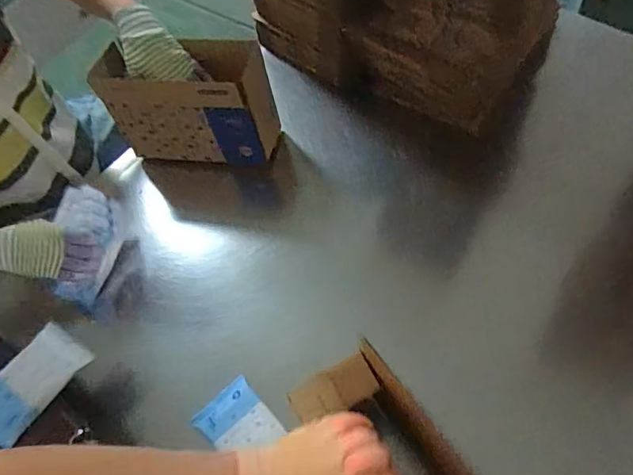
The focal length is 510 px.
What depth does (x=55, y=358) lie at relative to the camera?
651mm

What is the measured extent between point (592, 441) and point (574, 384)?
124 mm

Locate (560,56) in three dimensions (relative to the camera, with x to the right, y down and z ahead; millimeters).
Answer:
(519, -383, 1065)

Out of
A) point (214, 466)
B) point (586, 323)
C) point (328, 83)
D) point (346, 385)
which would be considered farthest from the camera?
point (328, 83)

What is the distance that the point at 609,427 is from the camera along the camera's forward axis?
886 millimetres

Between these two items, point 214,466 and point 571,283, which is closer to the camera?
point 214,466

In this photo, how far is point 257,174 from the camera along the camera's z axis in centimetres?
92.1

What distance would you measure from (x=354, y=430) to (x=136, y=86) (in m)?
0.602

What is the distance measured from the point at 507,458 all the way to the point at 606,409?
0.211m

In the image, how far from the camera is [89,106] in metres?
1.084

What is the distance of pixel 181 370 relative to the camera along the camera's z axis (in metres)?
0.762

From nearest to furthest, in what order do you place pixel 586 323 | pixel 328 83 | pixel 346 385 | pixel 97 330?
1. pixel 346 385
2. pixel 97 330
3. pixel 586 323
4. pixel 328 83

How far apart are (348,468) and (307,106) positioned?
72.5 cm

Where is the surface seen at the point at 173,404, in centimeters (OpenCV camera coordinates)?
(-20.9, 24.7, 75.4)

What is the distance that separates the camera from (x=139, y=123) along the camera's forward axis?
851 millimetres

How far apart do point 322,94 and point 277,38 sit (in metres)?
0.131

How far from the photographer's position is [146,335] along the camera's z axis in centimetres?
76.5

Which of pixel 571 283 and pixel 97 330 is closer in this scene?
pixel 97 330

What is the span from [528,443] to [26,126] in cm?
105.6

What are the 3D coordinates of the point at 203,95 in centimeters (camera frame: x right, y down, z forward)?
(-16.5, -20.7, 77.3)

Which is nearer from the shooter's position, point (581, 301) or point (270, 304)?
point (270, 304)

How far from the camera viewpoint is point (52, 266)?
726 mm

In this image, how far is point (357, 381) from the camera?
51.0 cm
